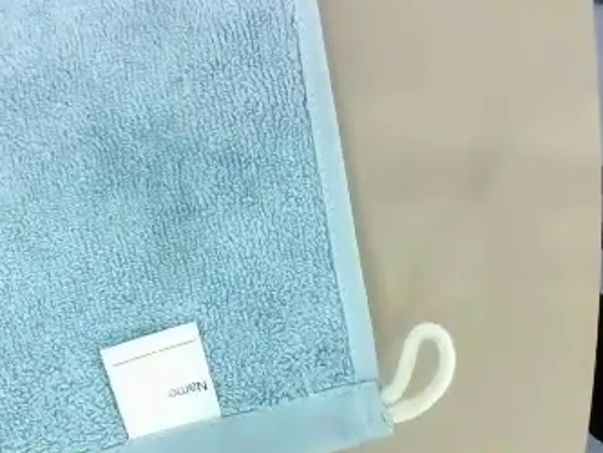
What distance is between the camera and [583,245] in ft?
0.758

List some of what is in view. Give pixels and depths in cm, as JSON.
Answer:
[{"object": "white tag", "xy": [158, 381], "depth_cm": 20.3}]

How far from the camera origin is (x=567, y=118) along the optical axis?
22.1 centimetres

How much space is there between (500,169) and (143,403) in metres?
0.142

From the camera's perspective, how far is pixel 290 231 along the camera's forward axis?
0.204 m

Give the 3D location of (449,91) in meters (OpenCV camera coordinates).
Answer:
(0.048, -0.044, 0.209)

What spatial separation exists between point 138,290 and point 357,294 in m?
0.070

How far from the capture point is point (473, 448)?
0.771 ft

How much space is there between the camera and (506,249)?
0.223m

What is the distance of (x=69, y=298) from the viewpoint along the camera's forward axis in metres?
0.192

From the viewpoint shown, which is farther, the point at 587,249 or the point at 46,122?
the point at 587,249

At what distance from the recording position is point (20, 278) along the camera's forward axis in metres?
0.188

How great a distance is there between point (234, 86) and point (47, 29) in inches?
2.28

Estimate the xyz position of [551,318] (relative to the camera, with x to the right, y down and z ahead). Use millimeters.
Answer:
(94, 32, 233)

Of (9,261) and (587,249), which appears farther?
(587,249)

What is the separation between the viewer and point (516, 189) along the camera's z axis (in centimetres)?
22.0

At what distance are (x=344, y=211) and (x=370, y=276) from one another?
23 mm
